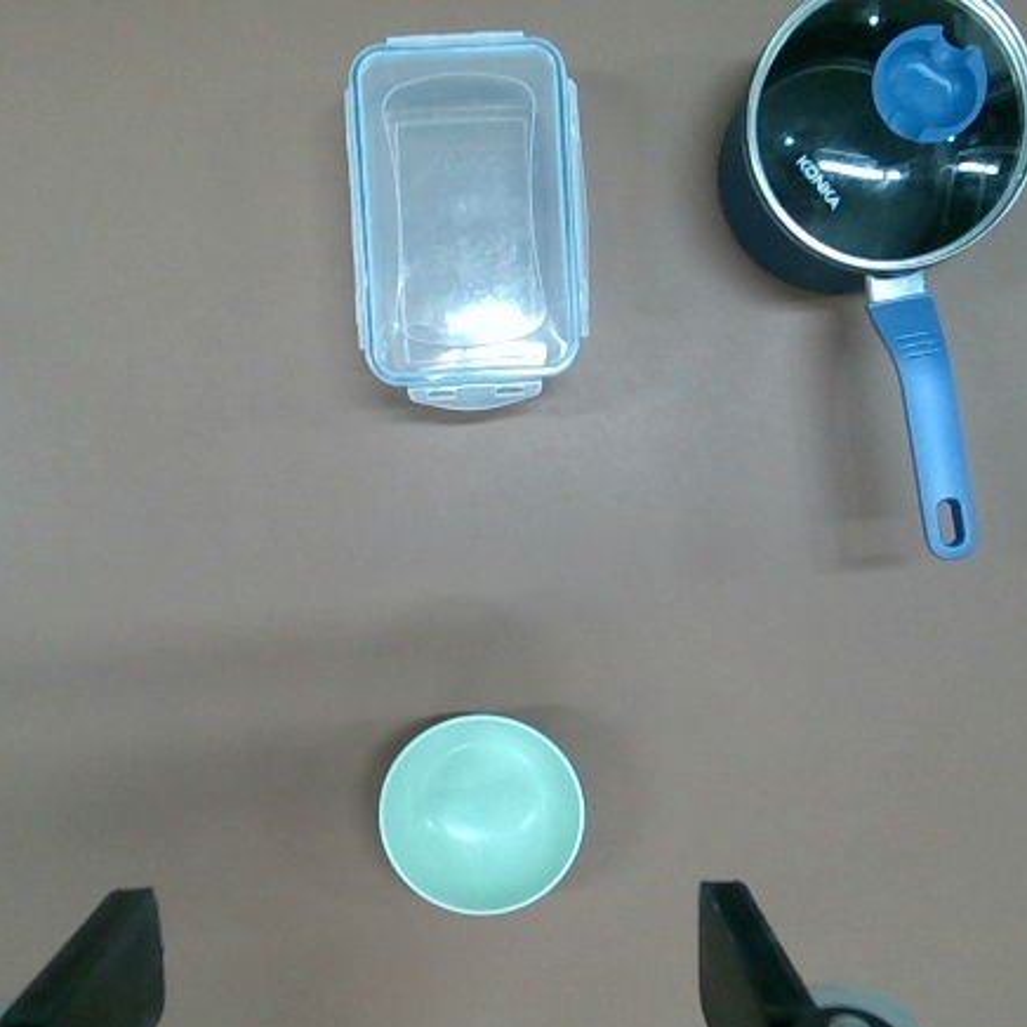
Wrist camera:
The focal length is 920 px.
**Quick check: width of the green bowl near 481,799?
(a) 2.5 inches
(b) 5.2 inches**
b

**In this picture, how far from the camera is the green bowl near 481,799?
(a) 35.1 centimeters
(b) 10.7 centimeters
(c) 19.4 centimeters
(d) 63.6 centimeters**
d

